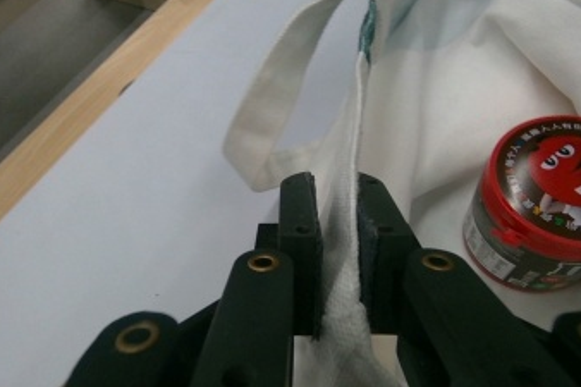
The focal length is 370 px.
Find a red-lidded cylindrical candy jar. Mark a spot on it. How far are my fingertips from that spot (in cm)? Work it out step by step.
Where the fingertips would meet: at (322, 207), depth ≈ 11.4 cm
Red-lidded cylindrical candy jar: at (562, 212), depth ≈ 14.7 cm
Ahead = object depth - fingertip depth = 14.7 - 11.4 = 3.3 cm
Right of the fingertips ≈ 9.9 cm
Down from the fingertips ≈ 0.4 cm
Distance = sqrt(ahead^2 + right^2 + down^2) = sqrt(3.3^2 + 9.9^2 + 0.4^2) = 10.4 cm
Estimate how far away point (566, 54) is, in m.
0.207
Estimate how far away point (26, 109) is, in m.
1.400
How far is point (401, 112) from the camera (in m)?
0.250
